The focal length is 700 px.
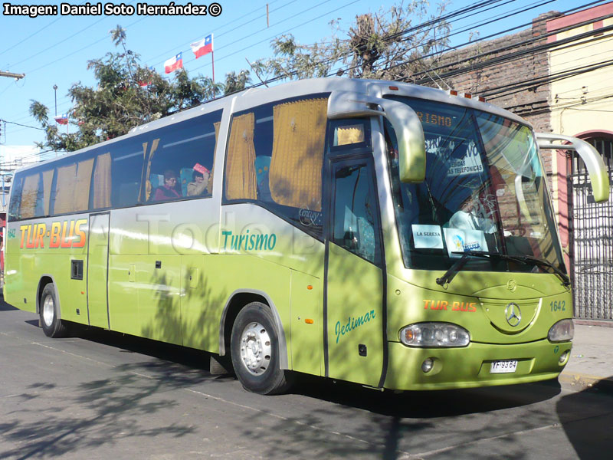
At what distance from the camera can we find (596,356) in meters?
10.2

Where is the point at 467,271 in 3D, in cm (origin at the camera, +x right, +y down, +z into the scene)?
(145, 37, 626)

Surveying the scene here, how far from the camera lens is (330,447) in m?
5.70

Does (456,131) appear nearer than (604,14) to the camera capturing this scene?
Yes

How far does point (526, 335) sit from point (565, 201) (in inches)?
329

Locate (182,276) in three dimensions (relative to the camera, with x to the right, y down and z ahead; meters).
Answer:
(-1.62, 0.61, 9.14)

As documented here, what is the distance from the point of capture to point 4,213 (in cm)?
3309

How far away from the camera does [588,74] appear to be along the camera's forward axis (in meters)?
13.6

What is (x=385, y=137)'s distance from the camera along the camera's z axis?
6387 millimetres

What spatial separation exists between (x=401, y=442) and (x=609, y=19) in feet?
35.4

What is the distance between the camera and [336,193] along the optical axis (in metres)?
6.81

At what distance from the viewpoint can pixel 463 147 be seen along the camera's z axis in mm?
6836

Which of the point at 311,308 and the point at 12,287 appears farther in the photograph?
the point at 12,287

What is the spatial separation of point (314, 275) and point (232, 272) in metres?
1.54

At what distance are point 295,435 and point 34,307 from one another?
9.65 meters

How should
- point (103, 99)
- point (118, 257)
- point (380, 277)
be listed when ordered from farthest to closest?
1. point (103, 99)
2. point (118, 257)
3. point (380, 277)

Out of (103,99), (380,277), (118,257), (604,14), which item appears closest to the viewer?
(380,277)

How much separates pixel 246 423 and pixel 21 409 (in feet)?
7.77

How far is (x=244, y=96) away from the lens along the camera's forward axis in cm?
848

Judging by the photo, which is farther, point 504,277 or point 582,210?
point 582,210

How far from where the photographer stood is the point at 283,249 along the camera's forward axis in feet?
24.3

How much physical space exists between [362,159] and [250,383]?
2974 mm

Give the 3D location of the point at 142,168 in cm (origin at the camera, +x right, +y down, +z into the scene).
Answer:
(-247, -93, 1046)
